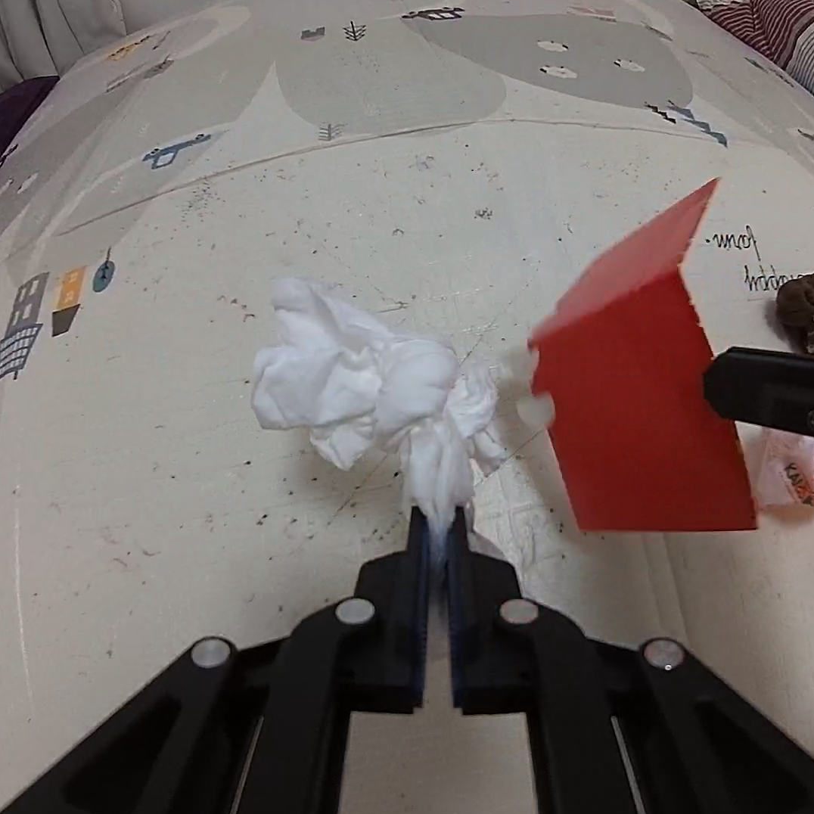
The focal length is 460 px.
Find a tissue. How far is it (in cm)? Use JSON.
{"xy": [358, 384], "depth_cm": 12.5}
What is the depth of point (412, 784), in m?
0.168
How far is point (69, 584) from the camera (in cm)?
19.5
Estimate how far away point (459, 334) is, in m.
0.259
